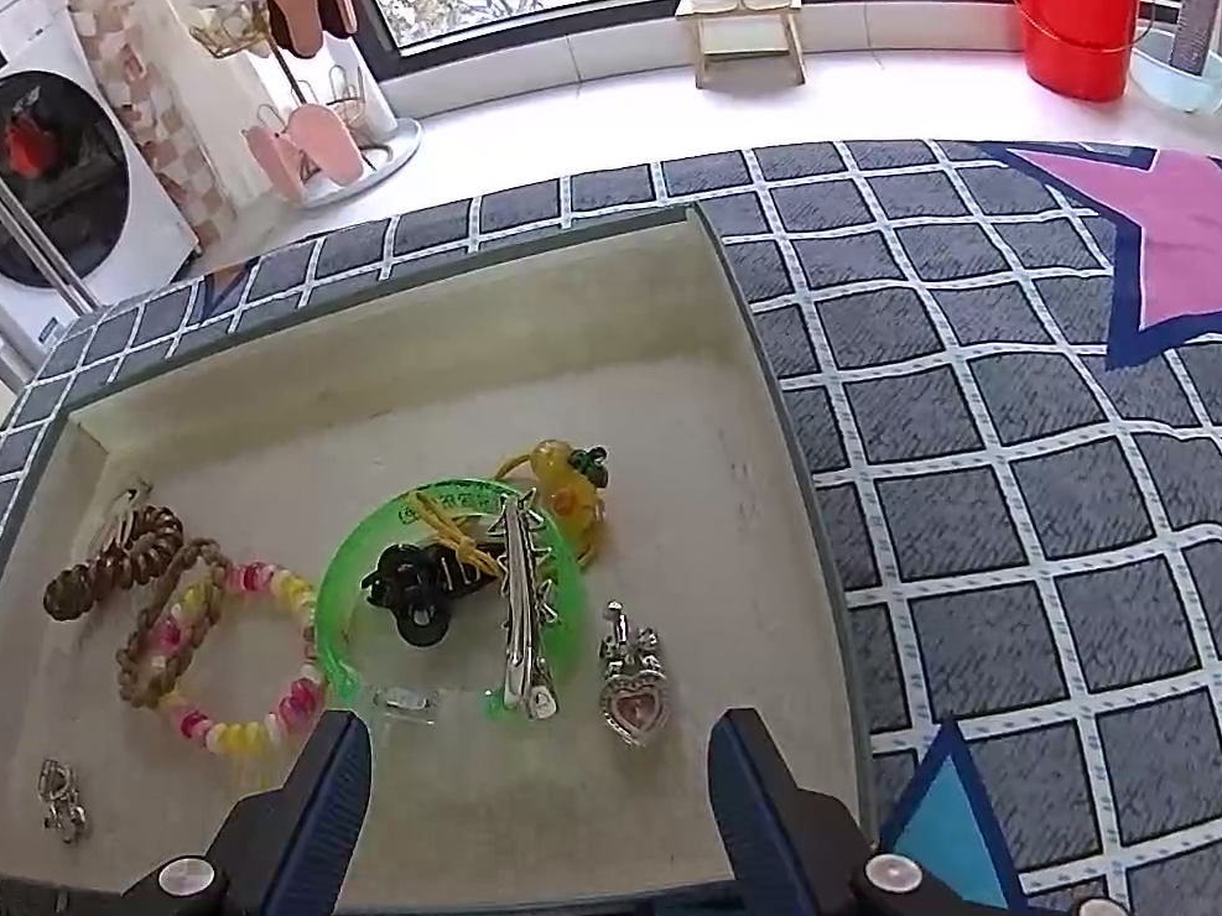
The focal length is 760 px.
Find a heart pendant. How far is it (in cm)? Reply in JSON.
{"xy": [632, 691], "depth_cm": 17.8}
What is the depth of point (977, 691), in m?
0.159
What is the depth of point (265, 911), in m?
0.071
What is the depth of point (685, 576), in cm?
19.9
